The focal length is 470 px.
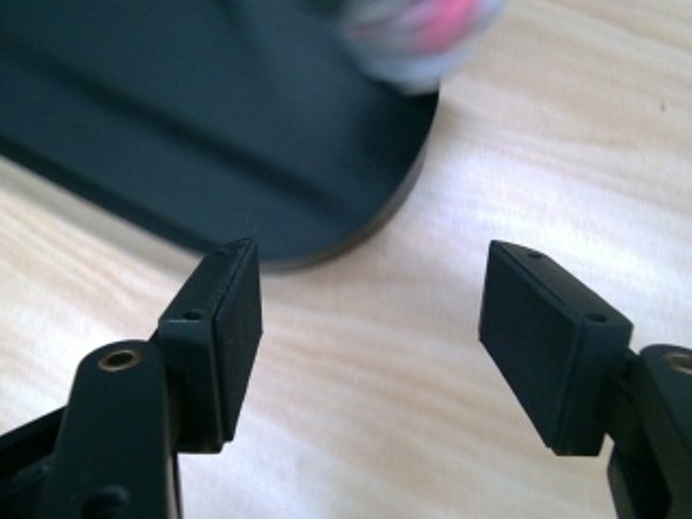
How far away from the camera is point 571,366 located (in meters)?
0.074

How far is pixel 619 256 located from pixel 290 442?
0.528 ft

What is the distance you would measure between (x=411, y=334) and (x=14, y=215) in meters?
0.204

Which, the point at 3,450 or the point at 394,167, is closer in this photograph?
the point at 3,450

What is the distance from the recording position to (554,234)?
0.207 m

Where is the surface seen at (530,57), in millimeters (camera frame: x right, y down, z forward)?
(88, -97, 226)

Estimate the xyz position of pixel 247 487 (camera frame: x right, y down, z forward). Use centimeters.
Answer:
(-4.1, 9.6, 19.5)

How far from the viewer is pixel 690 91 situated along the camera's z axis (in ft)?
0.709

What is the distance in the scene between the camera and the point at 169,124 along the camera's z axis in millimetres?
230

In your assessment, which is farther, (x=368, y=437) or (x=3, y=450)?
(x=368, y=437)

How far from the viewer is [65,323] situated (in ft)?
0.710

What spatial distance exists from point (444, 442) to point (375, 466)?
0.099 feet

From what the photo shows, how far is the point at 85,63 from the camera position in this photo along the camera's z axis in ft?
0.789

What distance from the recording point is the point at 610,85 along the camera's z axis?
22.0cm

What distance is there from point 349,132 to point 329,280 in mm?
71

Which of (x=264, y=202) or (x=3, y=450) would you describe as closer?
(x=3, y=450)

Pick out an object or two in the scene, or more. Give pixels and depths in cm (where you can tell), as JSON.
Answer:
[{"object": "charm", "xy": [418, 31]}, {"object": "tray", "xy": [145, 120], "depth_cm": 23.2}]

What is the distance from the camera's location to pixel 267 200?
219 mm
